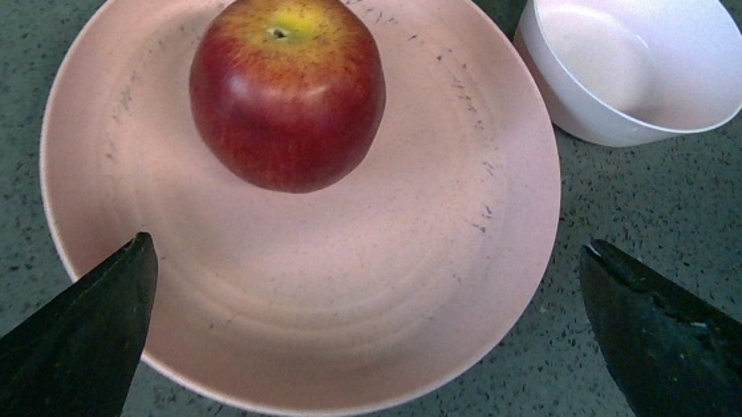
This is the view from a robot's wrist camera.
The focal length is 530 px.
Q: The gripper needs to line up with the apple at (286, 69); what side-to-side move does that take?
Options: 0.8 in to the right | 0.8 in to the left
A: 0.8 in to the left
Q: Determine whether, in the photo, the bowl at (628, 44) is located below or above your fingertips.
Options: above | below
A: above
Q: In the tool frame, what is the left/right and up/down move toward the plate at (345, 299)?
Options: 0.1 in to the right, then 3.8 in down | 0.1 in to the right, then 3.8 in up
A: 0.1 in to the right, then 3.8 in down
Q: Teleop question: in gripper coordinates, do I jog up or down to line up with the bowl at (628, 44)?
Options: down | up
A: down
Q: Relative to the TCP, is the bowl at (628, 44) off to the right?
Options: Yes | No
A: Yes
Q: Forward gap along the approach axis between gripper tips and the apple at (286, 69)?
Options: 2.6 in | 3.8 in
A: 3.8 in
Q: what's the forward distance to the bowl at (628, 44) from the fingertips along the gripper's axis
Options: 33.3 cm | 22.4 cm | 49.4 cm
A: 22.4 cm
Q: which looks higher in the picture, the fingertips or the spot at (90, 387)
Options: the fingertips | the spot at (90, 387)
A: the fingertips
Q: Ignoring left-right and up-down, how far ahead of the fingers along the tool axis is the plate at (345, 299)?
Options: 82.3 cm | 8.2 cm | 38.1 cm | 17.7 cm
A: 8.2 cm
